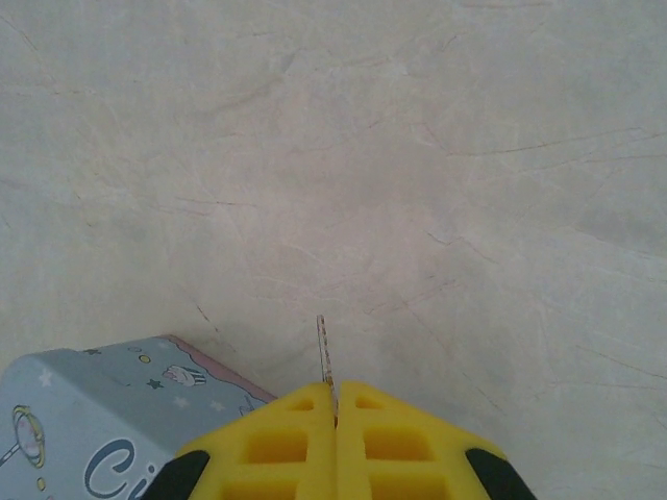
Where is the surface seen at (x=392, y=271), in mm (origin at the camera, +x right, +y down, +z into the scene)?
(29, 9, 186)

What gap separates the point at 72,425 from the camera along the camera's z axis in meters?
0.135

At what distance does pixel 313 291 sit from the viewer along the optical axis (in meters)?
0.196

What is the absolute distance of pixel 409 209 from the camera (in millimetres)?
187

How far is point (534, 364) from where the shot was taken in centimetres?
16.7

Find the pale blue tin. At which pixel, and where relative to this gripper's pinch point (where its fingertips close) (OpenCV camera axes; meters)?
(83, 417), offset (-0.083, 0.020, 0.042)

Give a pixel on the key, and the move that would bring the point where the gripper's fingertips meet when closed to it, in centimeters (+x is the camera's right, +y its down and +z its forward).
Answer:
(323, 349), offset (-0.4, 1.1, 9.8)

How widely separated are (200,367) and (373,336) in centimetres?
8.2

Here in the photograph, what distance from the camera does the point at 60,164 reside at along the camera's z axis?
0.246 m

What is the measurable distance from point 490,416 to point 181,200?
0.183 metres

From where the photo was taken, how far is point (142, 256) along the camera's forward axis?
0.225m

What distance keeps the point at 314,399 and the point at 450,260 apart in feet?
0.379

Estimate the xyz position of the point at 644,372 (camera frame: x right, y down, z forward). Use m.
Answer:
(0.122, 0.047, 0.157)

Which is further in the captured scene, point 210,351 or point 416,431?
point 210,351

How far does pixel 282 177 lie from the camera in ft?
0.672

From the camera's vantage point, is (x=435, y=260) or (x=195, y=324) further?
(x=195, y=324)

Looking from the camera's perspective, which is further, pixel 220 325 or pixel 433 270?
pixel 220 325

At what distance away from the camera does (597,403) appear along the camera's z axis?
160 mm

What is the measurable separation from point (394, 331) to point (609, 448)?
93 millimetres
